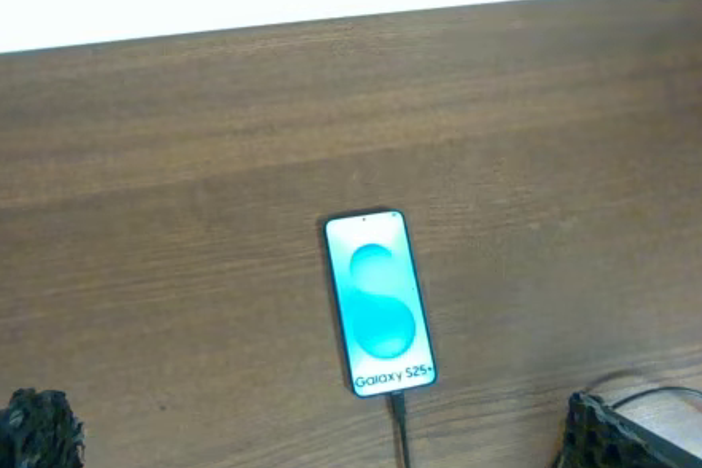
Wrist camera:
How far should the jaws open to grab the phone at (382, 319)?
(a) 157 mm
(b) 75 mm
(b) 75 mm
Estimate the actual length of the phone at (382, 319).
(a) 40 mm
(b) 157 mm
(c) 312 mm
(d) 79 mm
(b) 157 mm
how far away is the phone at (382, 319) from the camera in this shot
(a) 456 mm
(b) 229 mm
(a) 456 mm
